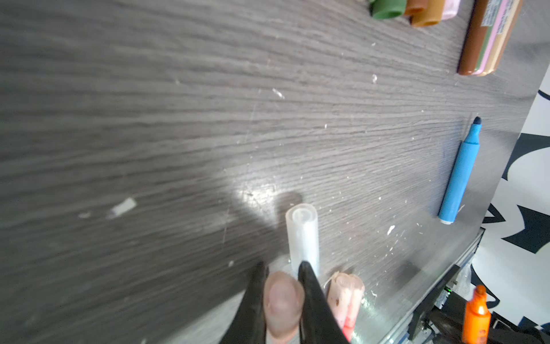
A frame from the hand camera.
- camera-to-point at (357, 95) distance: 3.9 inches
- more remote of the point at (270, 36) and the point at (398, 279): The point at (398, 279)
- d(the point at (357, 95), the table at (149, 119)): 3.6 inches
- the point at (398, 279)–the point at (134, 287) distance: 10.6 inches
